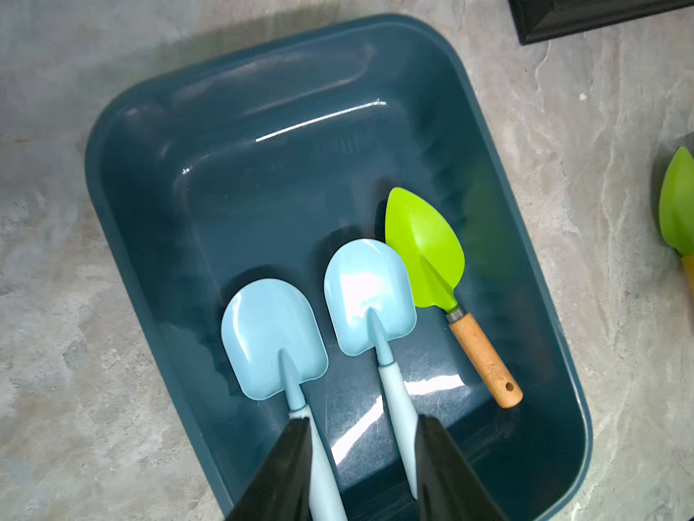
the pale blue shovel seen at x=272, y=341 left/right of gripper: Left.
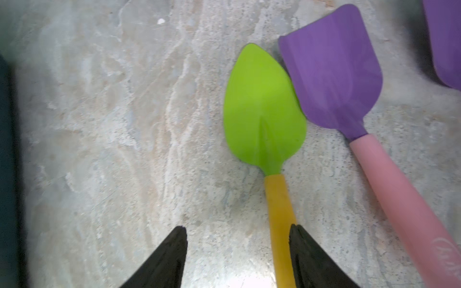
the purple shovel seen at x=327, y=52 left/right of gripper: Right.
